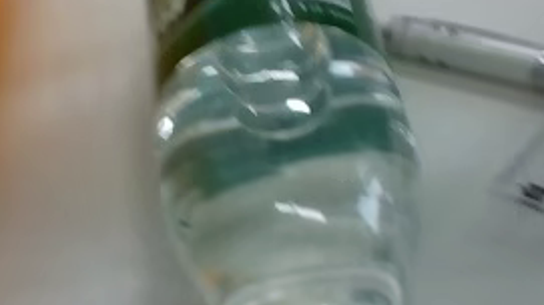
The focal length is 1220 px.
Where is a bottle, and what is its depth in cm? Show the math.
Pixel: (284, 131)
Endpoints: (162, 179), (414, 154)
Apparent size = √((414 − 162)² + (179 − 154)²) = 253 px
Actual size ≈ 5.7 cm
Depth = focal length × actual size / apparent size = 1220 × 5.7 / 253 = 27.5 cm
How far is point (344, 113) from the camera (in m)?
0.270
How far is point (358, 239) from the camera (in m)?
0.254
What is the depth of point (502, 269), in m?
0.298
